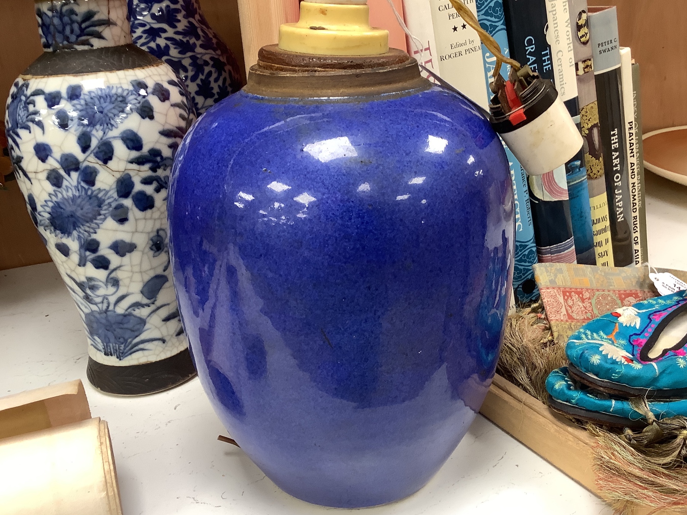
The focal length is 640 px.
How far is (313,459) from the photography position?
0.52 m

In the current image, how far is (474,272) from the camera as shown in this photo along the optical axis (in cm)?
47

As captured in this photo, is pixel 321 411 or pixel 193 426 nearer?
pixel 321 411

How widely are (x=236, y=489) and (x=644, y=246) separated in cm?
71

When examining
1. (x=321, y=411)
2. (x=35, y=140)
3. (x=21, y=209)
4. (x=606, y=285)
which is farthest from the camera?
(x=21, y=209)

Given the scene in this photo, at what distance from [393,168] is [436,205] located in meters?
0.04

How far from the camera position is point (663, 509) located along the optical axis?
1.69 ft

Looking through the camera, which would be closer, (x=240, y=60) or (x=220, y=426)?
(x=220, y=426)

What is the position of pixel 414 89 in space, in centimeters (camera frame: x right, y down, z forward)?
(6, -13, 50)

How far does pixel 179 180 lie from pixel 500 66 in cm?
28

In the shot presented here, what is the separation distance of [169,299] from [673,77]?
45.8 inches

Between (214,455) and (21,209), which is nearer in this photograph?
(214,455)

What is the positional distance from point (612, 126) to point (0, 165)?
2.73ft

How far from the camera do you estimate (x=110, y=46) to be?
2.16 feet

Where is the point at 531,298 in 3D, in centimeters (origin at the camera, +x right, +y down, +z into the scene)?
(25, 5, 84)

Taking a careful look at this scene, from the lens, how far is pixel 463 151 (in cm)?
46

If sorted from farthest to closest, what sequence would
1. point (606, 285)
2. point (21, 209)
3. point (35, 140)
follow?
1. point (21, 209)
2. point (606, 285)
3. point (35, 140)

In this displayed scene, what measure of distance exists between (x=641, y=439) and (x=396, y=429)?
9.0 inches

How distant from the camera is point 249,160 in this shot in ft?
1.45

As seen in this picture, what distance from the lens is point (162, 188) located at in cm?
68

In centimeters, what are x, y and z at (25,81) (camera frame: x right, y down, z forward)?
(-32, -18, 65)

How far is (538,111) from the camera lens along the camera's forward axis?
499mm

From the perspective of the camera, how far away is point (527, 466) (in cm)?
62
